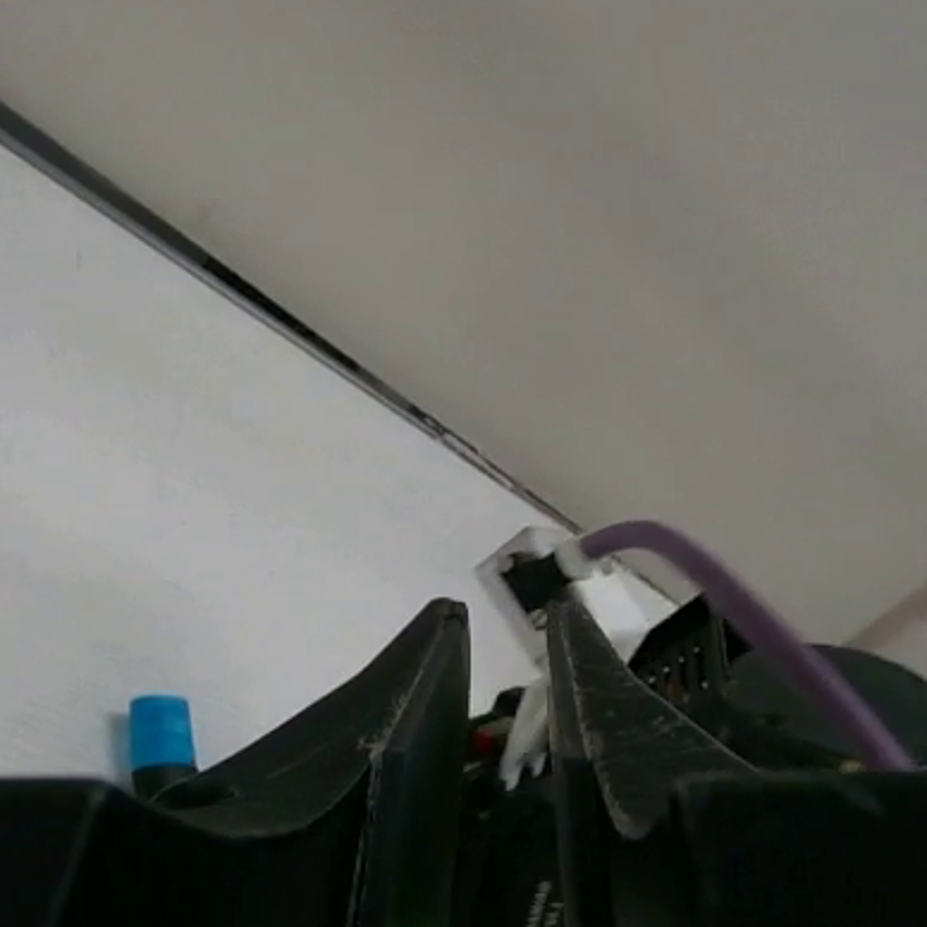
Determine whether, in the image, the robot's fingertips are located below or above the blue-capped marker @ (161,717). In the image, the robot's fingertips are above the blue-capped marker @ (161,717).
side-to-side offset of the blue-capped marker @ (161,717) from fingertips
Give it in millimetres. 150 millimetres to the left.
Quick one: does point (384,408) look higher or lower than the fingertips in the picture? Point (384,408) is higher in the picture.
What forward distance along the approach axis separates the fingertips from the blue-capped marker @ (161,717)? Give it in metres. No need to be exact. Close to 0.10 metres.
